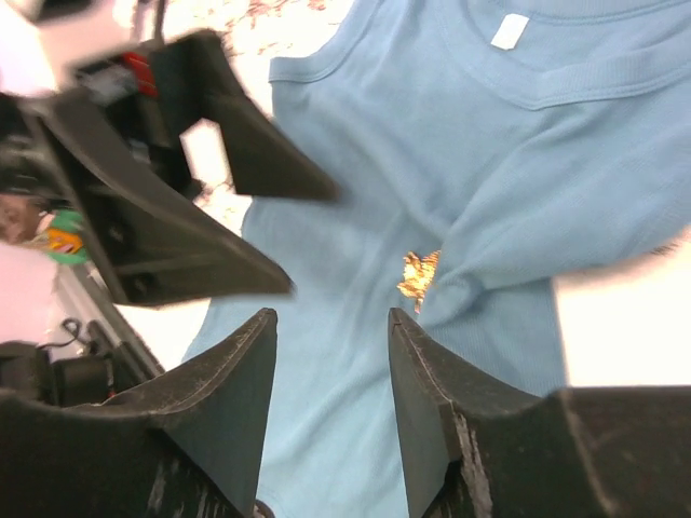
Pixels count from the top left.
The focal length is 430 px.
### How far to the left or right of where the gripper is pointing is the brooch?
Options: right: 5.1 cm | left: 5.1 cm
right: 5.1 cm

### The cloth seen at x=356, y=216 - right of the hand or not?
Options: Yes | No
Yes

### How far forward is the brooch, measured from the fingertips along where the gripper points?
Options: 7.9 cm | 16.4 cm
7.9 cm

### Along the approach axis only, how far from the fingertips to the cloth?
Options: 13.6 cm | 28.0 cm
13.6 cm

